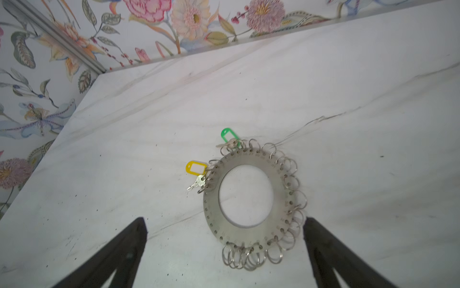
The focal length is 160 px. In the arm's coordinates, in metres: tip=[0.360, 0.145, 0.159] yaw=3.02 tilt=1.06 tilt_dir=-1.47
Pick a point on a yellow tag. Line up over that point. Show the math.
Yellow tag: at (196, 167)
Where the gripper would land: (263, 235)
Gap right in the picture ≈ -0.110 m
Gap up in the picture ≈ 0.104 m
Picture right, in the arm's axes = (cos(yaw), sin(yaw)) = (cos(3.02), sin(3.02)) = (-0.993, 0.121)
Picture up, in the arm's axes = (-sin(yaw), cos(yaw)) = (-0.121, -0.993)
Move = gap right × picture right + gap up × picture up = -0.110 × (-0.993, 0.121) + 0.104 × (-0.121, -0.993) = (0.097, -0.117) m
Goal = tip + move = (0.360, 0.145) + (0.097, -0.117) = (0.457, 0.028) m
Distance to move = √(0.097² + (-0.117)²) = 0.152 m
Already lined up (within 0.02 m)? 0.152 ≥ 0.02, so no
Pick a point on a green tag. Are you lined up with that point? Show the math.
Green tag: at (227, 134)
Where the gripper would land: (263, 235)
Gap right in the picture ≈ -0.047 m
Gap up in the picture ≈ 0.156 m
Picture right, in the arm's axes = (cos(yaw), sin(yaw)) = (cos(3.02), sin(3.02)) = (-0.993, 0.121)
Picture up, in the arm's axes = (-sin(yaw), cos(yaw)) = (-0.121, -0.993)
Move = gap right × picture right + gap up × picture up = -0.047 × (-0.993, 0.121) + 0.156 × (-0.121, -0.993) = (0.028, -0.161) m
Goal = tip + move = (0.360, 0.145) + (0.028, -0.161) = (0.388, -0.016) m
Distance to move = √(0.028² + (-0.161)²) = 0.163 m
Lined up (within 0.02 m)? 0.163 ≥ 0.02, so no
